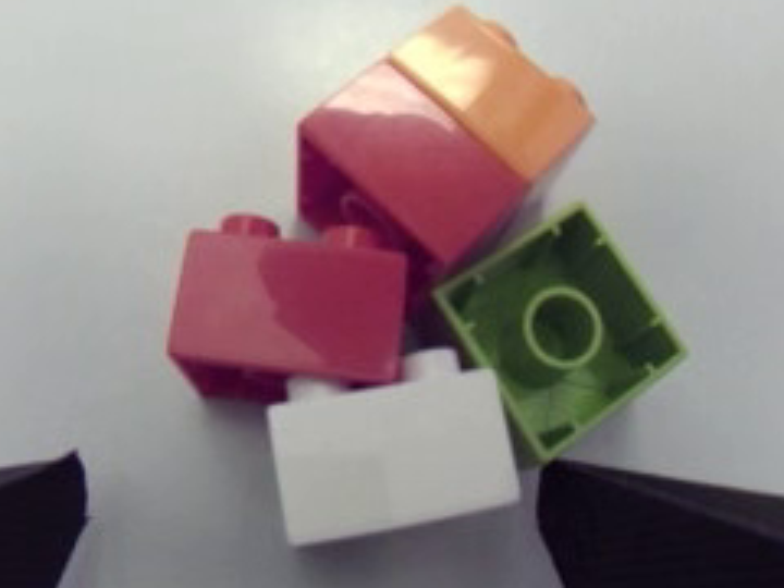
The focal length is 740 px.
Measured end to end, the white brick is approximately 0.032 m.
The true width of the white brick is 0.019 m.
